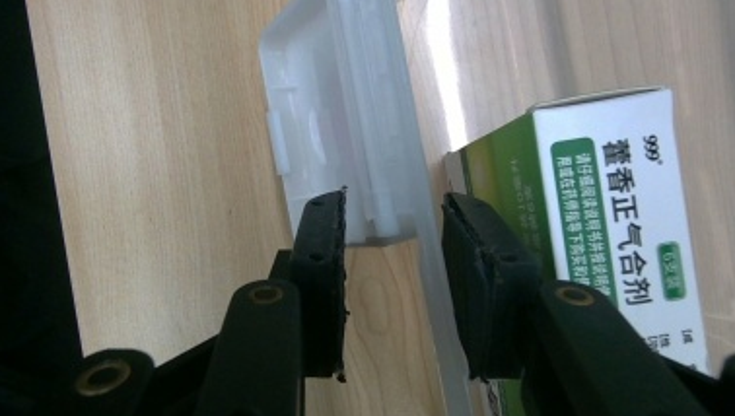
With the green-and-white cardboard carton at (x=617, y=220) set to zero depth, the spot at (x=140, y=195) sits at 9.3 cm.
The camera is separated from the spot at (x=170, y=263) by 18.1 cm.
The distance from the camera to the spot at (x=391, y=37) is 8.5 cm.
